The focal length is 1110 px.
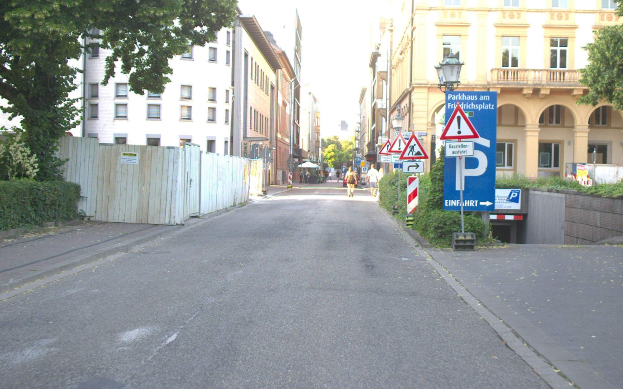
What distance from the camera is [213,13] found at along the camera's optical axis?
27.1m

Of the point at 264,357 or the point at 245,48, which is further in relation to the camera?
the point at 245,48

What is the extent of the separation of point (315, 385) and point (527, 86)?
6570cm

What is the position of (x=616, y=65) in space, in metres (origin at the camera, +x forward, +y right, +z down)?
(36.63, 10.10, -4.09)

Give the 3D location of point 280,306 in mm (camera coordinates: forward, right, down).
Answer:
(12876, -340, 1329)

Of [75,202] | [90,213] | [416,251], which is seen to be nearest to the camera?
[416,251]

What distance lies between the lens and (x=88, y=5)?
74.8 ft

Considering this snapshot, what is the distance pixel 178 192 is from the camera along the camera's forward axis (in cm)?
2863

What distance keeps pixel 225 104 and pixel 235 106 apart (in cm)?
126

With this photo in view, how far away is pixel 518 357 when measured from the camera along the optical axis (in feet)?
32.0

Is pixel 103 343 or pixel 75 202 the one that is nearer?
pixel 103 343

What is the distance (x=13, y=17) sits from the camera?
25.6m

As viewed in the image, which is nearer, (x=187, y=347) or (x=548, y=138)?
(x=187, y=347)

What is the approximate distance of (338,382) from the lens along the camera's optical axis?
27.4 ft

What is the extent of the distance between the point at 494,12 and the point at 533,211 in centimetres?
3609

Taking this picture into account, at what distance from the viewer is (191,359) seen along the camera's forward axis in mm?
9148

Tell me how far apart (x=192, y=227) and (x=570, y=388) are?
21260mm

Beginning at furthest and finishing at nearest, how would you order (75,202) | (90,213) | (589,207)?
(589,207) → (90,213) → (75,202)

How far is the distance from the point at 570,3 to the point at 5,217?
58.0 m

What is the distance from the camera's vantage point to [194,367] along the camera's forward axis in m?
8.73

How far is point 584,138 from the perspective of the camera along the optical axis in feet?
253

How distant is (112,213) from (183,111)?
37.6 meters

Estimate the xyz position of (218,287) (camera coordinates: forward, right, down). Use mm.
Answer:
(14800, -1212, 1283)
